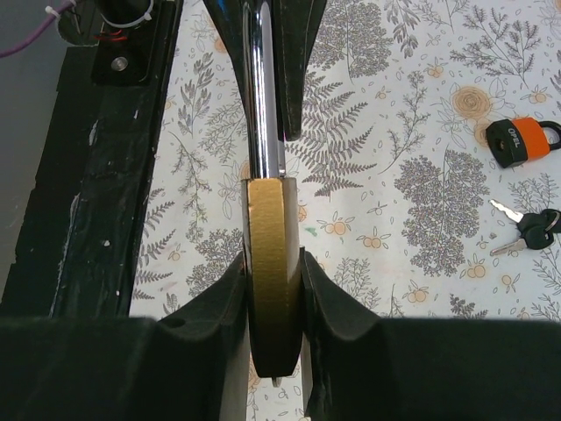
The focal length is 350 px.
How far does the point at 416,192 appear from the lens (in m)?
0.338

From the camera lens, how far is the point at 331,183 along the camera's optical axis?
34.7 cm

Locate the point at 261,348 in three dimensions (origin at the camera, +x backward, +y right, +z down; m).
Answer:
(-0.092, -0.005, 0.036)

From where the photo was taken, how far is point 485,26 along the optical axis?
0.389 m

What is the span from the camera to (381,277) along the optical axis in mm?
317

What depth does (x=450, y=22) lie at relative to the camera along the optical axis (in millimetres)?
394

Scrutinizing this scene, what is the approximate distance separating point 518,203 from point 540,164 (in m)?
0.050

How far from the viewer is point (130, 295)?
0.332m

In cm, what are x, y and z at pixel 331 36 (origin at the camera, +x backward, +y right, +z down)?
(-40.0, 6.0, -20.8)

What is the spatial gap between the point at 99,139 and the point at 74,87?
0.269ft

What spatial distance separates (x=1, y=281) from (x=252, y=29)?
1.260 feet

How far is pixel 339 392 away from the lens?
6.1cm

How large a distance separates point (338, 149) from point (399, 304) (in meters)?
0.163

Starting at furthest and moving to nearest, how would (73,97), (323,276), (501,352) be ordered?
(73,97)
(323,276)
(501,352)

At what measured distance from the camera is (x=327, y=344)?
0.070 metres

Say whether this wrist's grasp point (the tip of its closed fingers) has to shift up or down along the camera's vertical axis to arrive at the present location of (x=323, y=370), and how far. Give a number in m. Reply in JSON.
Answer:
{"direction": "down", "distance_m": 0.017}

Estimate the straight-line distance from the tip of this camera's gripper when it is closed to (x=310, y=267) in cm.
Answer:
2.9

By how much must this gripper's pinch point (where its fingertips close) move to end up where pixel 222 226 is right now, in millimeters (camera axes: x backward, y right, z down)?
(-192, -57, -7)

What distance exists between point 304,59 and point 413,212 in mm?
254

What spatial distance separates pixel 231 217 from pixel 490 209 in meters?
0.251

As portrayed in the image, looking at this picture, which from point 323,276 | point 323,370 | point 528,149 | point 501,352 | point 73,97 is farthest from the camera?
point 73,97

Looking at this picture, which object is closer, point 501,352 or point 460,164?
point 501,352

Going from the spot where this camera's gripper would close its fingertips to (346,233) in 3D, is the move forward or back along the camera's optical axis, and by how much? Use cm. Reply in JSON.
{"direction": "forward", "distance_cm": 18.2}

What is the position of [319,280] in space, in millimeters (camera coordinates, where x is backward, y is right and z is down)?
(-108, 12, 21)

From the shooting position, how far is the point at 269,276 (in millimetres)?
92

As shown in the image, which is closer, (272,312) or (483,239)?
(272,312)

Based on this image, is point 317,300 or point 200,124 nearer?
point 317,300
